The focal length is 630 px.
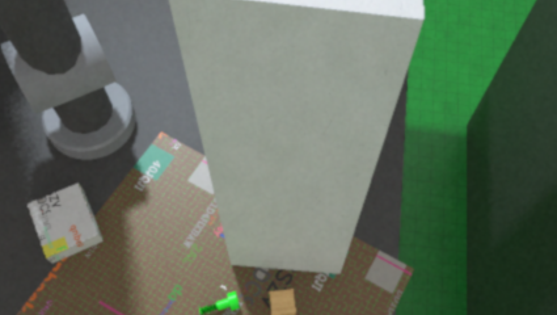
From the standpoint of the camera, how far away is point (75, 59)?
808 mm

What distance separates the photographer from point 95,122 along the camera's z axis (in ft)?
3.068

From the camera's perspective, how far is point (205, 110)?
0.506 metres

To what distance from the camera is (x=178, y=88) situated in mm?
1026

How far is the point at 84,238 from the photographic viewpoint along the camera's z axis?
89.0 centimetres

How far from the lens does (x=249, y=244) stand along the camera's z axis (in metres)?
0.810

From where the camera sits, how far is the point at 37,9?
70.1 centimetres

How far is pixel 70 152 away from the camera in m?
0.955

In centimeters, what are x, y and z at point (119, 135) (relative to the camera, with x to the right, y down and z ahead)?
(-23.0, -3.3, 95.5)

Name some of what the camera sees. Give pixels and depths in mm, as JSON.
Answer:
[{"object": "box", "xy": [64, 223], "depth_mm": 899}, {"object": "cube", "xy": [282, 305], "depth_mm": 845}]
